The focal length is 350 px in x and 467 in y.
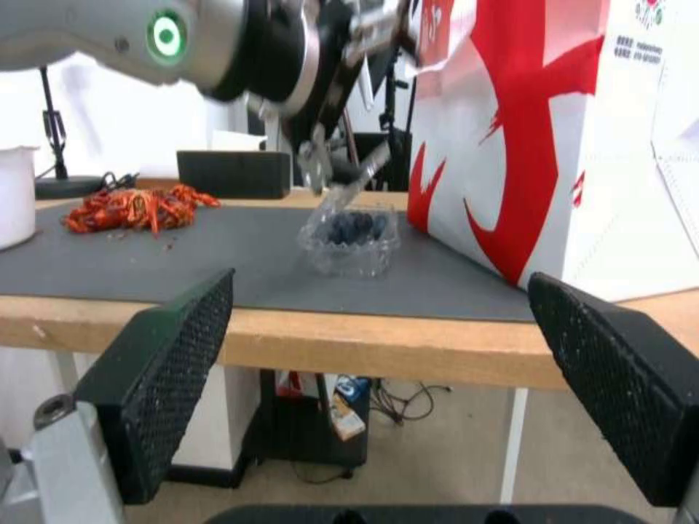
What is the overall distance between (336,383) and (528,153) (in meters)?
1.19

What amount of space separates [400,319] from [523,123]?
172mm

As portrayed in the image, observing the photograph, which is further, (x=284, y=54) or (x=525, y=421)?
(x=525, y=421)

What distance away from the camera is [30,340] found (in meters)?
0.29

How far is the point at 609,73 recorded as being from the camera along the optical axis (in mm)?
264

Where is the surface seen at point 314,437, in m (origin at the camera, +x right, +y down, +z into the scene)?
(-0.129, 0.463, 1.251)

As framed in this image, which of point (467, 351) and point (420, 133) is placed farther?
point (420, 133)

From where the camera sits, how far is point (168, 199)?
56.0cm

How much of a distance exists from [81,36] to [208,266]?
0.768ft

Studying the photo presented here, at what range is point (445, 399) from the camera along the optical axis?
60.12 inches

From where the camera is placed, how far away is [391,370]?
0.26 m

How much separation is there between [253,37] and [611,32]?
0.835ft

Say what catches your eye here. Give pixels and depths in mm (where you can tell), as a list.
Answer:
- grey mat (219, 254): 421 mm
- takeout container (350, 240)

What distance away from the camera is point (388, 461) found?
1.25 metres

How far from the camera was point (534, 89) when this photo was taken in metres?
0.30

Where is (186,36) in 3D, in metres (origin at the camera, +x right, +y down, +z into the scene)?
(-0.086, -0.089, 0.183)

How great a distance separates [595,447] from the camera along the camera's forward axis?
1.32 metres

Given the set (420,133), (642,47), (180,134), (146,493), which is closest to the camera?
(146,493)
